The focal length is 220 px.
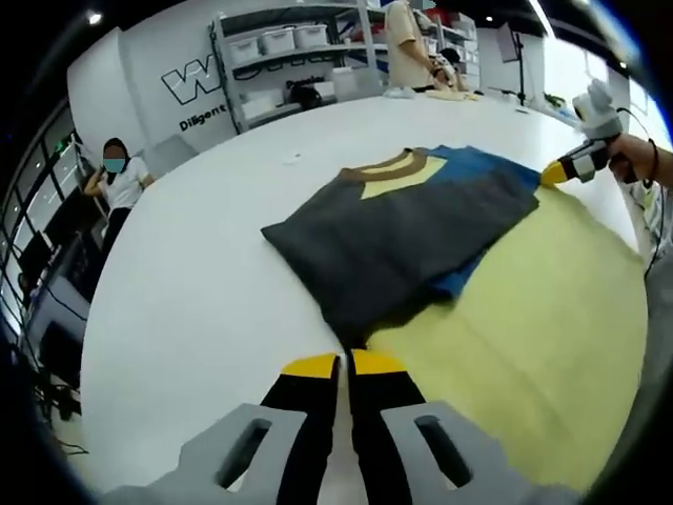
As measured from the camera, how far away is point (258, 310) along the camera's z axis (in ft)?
0.517

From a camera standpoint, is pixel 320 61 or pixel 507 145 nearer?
pixel 507 145

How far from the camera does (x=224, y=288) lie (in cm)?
17.9

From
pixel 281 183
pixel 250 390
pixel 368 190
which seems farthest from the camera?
pixel 281 183

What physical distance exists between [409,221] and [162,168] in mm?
1772

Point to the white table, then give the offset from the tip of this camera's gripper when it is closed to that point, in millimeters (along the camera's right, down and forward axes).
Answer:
(179, 305), offset (-156, 1, 46)

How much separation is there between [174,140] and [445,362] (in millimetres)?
2118

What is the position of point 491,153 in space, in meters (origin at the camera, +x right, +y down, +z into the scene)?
(0.267, -0.177, 0.305)

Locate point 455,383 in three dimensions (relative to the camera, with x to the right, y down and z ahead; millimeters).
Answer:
(64, 74, 98)

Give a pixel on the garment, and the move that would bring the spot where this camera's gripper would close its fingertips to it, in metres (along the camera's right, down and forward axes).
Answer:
(400,237), offset (0.049, -0.063, 0.052)

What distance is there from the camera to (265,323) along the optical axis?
0.149 meters

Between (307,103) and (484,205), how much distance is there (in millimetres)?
2090

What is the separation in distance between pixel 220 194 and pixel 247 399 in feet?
1.079

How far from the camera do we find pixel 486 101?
895 millimetres

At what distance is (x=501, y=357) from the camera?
9.9 centimetres

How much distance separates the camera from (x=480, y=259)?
154 millimetres

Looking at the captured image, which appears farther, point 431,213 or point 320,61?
point 320,61

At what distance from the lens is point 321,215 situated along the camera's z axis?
215 mm

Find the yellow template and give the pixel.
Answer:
(536, 347)

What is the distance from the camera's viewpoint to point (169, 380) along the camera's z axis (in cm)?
11.6
